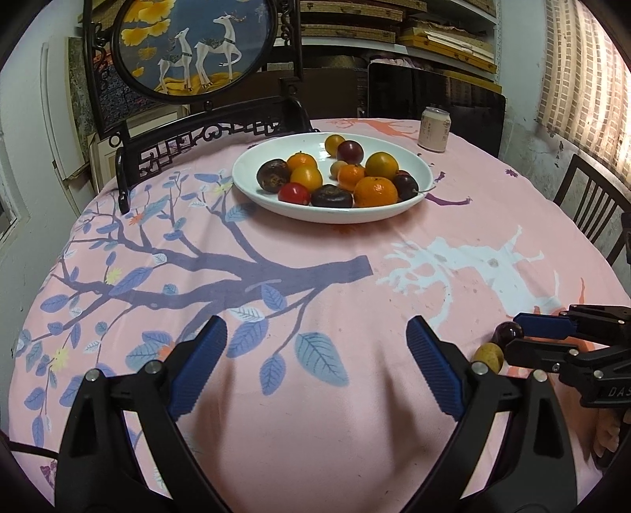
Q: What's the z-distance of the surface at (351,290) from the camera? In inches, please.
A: approximately 7.3 in
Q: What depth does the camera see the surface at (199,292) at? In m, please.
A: approximately 0.182 m
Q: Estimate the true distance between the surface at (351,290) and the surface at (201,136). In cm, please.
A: approximately 38.8 cm
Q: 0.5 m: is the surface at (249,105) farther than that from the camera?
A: no
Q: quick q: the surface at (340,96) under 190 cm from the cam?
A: yes
